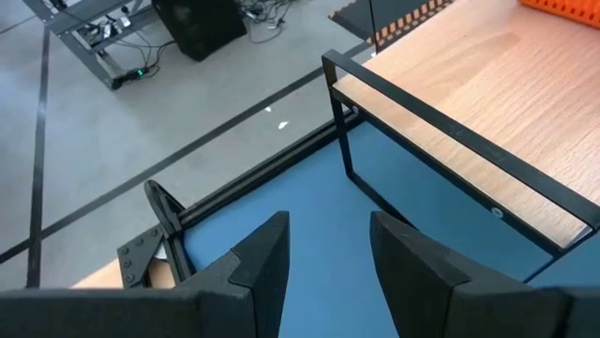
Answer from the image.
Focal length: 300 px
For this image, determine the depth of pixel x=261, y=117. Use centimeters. Seen from the camera, pixel x=261, y=117 lies at a depth of 181.2 cm.
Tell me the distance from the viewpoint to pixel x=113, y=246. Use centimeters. From where the picture was taken, pixel x=113, y=246 is about 153.6 cm away.
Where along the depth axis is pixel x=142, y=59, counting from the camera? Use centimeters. In this image, the depth of pixel x=142, y=59 is roughly 252.5 cm.
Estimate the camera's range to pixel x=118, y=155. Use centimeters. The camera sees pixel x=118, y=155 at a depth of 194.1 cm.
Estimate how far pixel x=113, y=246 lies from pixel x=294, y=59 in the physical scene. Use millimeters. Measured in 3D, the distance from pixel x=294, y=59 to pixel x=113, y=246 is 1555 mm.
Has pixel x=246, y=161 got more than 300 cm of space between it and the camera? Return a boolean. False
